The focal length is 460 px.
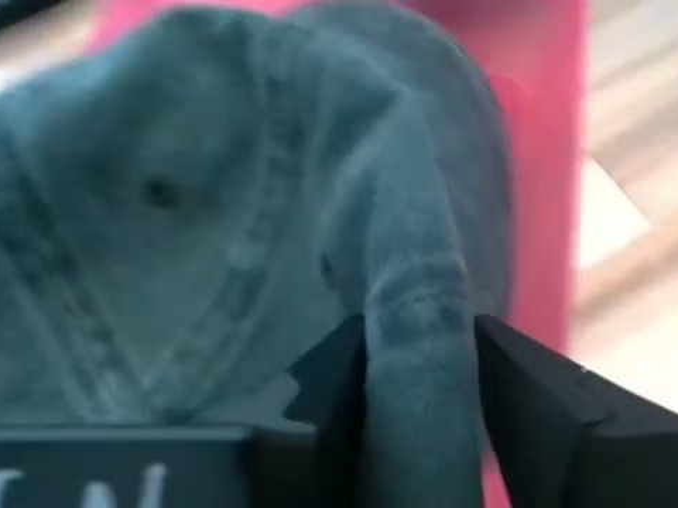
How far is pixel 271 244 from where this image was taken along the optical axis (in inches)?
5.26

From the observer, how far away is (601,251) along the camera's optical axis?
192 millimetres

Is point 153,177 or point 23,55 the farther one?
point 23,55

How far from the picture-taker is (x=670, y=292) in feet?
0.594

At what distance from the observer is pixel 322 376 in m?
0.074

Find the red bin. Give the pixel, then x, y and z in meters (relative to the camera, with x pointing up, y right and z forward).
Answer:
[547,127], at (0.062, 0.102, 0.215)

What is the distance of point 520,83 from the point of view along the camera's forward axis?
225mm

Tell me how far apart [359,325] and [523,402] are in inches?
1.45

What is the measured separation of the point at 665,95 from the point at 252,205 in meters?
0.210

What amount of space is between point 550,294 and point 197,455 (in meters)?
0.185

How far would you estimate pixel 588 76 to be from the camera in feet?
0.723

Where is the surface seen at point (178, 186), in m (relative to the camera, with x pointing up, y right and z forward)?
(0.020, -0.047, 0.139)

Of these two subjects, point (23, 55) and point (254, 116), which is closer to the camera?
point (254, 116)

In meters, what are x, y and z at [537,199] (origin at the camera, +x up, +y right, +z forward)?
(0.025, 0.092, 0.204)

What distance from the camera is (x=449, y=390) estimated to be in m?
0.083

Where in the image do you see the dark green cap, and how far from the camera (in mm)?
(417,353), 84 mm

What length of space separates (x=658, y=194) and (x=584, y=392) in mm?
179

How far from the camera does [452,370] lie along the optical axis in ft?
0.275

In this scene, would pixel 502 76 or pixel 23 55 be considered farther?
pixel 23 55
